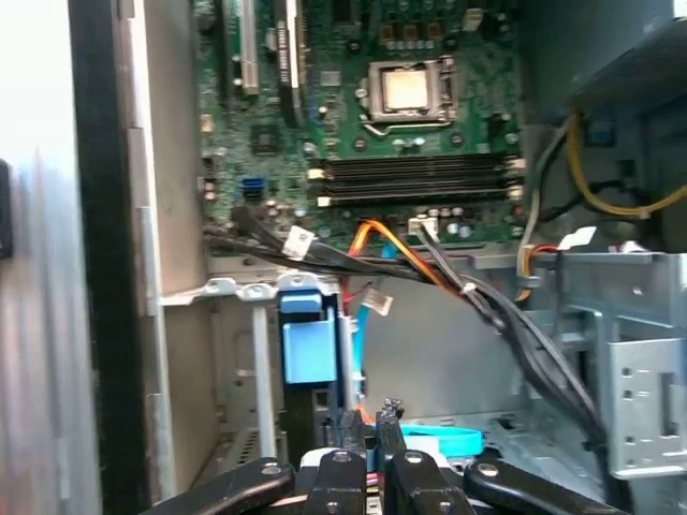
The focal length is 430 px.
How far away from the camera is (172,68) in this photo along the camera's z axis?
0.886 ft

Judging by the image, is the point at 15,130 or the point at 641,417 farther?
the point at 15,130

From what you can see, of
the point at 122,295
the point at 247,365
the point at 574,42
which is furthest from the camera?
the point at 247,365

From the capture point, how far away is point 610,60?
0.759ft

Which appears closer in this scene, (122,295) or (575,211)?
(122,295)

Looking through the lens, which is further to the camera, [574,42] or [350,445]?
[574,42]

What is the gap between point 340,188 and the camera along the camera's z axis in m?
0.313

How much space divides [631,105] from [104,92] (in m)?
0.345

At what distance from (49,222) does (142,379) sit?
9.32 inches

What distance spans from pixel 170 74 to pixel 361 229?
0.519ft

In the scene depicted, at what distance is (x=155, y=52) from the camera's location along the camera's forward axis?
0.242 m

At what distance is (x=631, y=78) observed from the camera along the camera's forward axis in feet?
0.837

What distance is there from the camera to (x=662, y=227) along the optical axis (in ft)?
1.063

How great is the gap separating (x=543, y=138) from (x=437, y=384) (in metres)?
0.216

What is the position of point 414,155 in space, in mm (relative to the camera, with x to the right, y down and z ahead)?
(54, -82, 324)

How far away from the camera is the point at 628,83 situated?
26.1 cm

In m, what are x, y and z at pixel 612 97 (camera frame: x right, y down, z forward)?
(0.184, -0.113, 0.287)

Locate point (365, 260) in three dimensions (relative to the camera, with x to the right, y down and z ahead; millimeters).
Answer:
(14, -1, 269)

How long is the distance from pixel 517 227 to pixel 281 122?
0.198m

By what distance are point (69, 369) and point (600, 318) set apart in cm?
38.1

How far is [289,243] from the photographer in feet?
0.829

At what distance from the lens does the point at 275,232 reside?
32.0cm

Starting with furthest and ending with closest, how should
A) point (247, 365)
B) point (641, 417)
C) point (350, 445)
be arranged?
point (247, 365), point (641, 417), point (350, 445)
